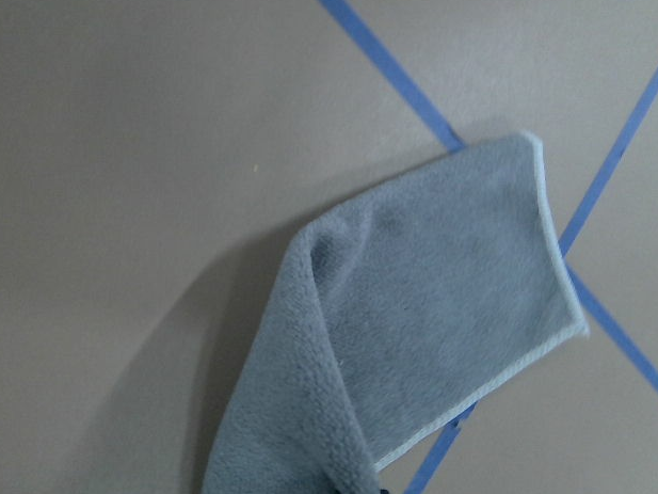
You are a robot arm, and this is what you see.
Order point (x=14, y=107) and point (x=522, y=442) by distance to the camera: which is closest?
Looks like point (x=14, y=107).
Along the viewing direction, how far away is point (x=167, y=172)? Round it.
Depth: 20 cm.
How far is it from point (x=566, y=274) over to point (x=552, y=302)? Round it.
roughly 2 cm
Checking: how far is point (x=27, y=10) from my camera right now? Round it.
17 cm, roughly.
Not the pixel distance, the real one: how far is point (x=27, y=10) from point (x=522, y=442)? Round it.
Close to 31 cm.
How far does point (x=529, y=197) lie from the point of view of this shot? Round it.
That's 27 cm.
